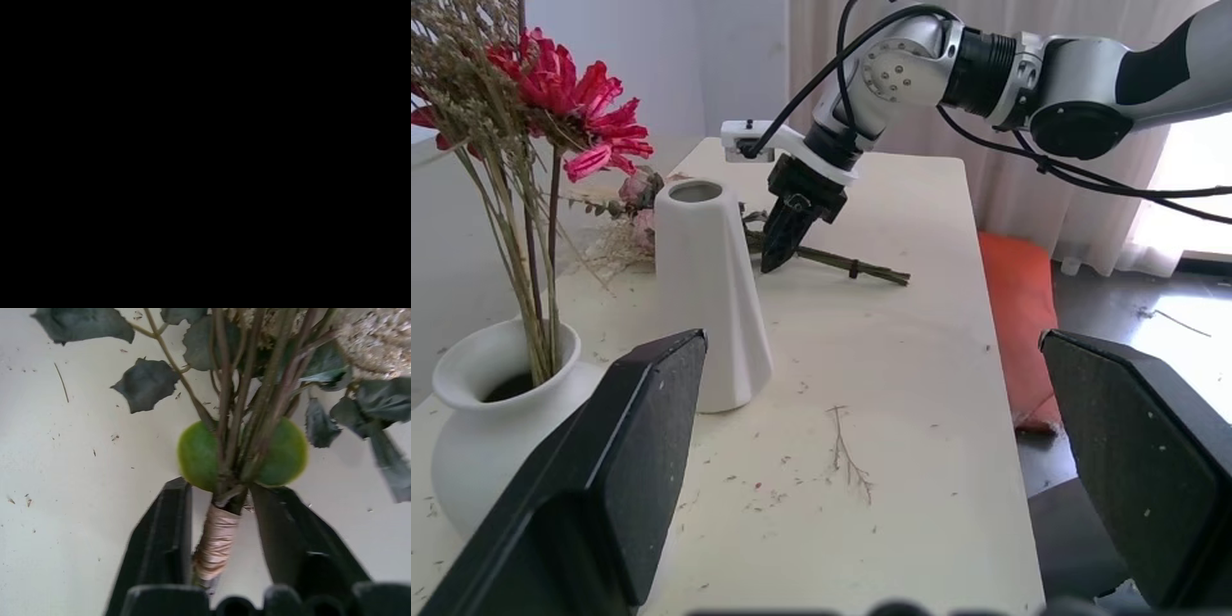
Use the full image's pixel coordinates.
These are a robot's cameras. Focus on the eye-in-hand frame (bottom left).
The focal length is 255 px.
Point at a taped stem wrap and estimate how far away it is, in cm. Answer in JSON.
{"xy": [216, 541], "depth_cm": 9.4}
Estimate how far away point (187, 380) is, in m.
0.101
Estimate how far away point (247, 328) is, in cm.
8.1
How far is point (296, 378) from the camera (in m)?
0.079
